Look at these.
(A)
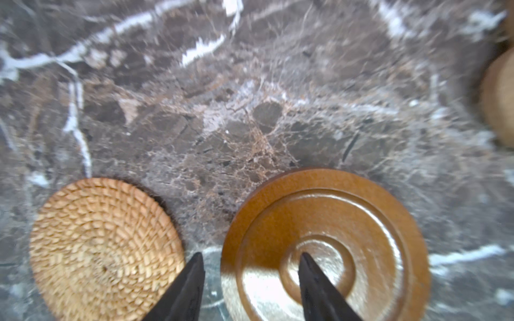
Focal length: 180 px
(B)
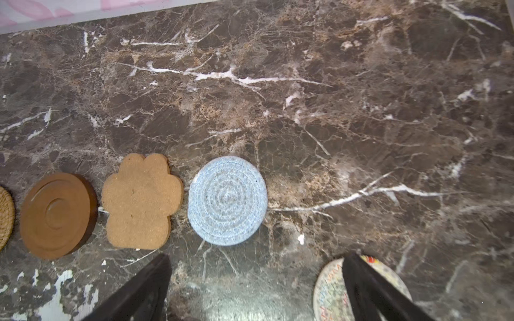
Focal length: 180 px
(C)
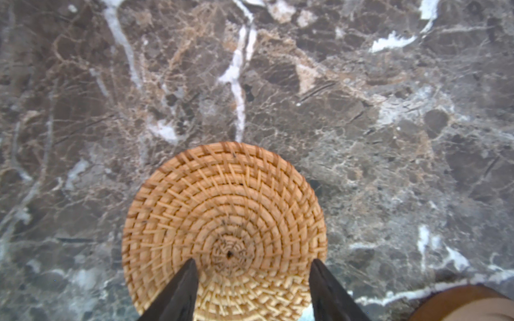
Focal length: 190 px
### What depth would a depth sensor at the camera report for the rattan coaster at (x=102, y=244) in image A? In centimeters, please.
11.5

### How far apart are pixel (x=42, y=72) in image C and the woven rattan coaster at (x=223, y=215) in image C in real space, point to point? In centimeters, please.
10.7

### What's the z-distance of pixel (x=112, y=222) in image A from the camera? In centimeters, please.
11.3

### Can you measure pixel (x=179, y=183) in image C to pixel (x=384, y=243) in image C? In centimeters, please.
12.4

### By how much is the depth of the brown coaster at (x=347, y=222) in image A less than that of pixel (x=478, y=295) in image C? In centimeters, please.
2.4

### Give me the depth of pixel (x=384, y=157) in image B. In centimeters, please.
22.8

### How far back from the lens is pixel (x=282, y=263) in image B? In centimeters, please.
22.2

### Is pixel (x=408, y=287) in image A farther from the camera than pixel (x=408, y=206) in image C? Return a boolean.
False

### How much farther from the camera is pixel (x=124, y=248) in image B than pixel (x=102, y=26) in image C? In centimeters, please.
15.5

